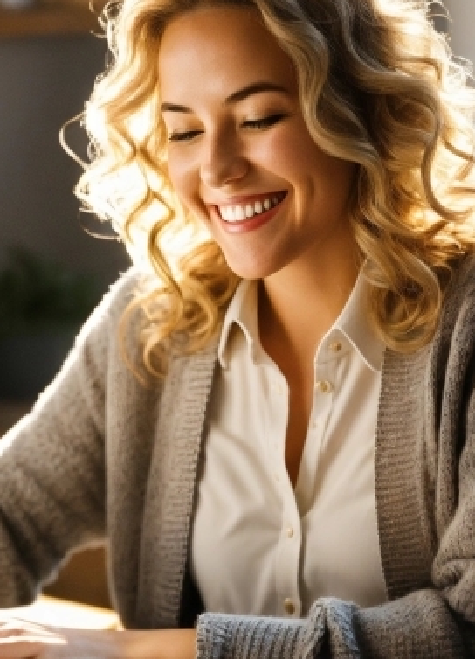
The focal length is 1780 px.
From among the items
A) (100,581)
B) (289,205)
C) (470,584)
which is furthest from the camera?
(100,581)

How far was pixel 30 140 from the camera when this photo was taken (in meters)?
3.37

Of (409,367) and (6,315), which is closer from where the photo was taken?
(409,367)

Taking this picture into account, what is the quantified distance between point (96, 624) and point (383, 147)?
54 centimetres

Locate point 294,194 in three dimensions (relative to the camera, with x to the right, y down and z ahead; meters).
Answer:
(0.06, -0.13, 1.72)

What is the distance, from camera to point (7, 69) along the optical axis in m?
3.31

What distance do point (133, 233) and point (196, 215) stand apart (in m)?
0.17

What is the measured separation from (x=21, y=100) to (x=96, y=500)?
1.58 m

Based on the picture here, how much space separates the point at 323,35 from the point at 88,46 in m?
1.75

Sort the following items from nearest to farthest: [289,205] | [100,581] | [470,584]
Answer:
1. [470,584]
2. [289,205]
3. [100,581]

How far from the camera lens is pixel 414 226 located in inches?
68.9

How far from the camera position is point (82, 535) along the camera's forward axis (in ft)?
6.26

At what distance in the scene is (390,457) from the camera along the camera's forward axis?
1.66 metres

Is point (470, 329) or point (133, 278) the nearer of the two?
point (470, 329)

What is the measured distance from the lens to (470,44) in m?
3.10

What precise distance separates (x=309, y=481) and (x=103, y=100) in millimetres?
467

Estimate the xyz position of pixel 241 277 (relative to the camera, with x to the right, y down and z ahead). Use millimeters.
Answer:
(4, -54, 1815)

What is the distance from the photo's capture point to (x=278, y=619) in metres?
1.46

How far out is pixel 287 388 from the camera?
178 cm

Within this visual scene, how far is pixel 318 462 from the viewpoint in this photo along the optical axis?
1743 mm

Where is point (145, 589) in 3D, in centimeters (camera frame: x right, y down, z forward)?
(-9, 26, 182)

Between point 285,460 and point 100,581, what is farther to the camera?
point 100,581

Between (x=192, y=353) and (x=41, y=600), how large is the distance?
304 mm
